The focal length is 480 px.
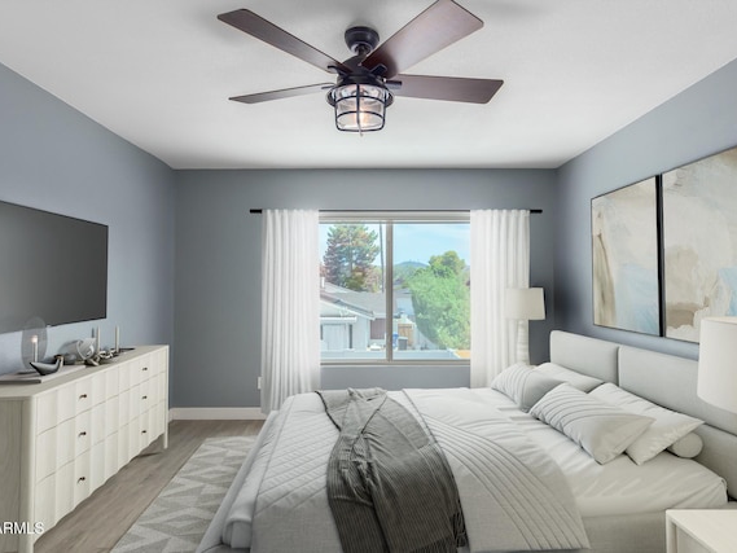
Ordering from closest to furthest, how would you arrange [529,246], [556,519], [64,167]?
[556,519] < [64,167] < [529,246]

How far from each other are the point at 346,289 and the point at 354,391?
178 centimetres

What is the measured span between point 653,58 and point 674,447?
6.63ft

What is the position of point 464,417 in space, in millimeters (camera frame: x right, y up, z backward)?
(582, -857, -2910)

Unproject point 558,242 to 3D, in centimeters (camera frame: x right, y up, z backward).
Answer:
(197, 35, -495)

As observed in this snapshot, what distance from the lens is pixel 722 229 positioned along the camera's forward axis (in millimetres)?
2615

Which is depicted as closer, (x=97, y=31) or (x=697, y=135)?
(x=97, y=31)

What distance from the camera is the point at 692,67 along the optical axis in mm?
2654

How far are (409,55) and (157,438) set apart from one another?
12.3 feet

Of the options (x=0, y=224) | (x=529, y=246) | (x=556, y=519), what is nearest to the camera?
(x=556, y=519)

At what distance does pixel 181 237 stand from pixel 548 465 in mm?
4130

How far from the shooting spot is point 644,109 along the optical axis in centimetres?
327

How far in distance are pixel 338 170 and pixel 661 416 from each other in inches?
142

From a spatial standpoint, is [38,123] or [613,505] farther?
[38,123]

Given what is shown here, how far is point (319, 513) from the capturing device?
1.99 m

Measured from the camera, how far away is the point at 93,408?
2.94 metres

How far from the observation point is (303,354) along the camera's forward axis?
4888mm

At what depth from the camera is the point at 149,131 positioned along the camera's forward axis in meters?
3.76

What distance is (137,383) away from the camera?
3542 millimetres

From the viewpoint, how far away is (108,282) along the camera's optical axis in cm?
376

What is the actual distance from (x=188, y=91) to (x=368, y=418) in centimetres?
229

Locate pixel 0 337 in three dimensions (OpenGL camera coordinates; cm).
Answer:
(-206, -34, -268)

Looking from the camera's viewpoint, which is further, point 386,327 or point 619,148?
point 386,327
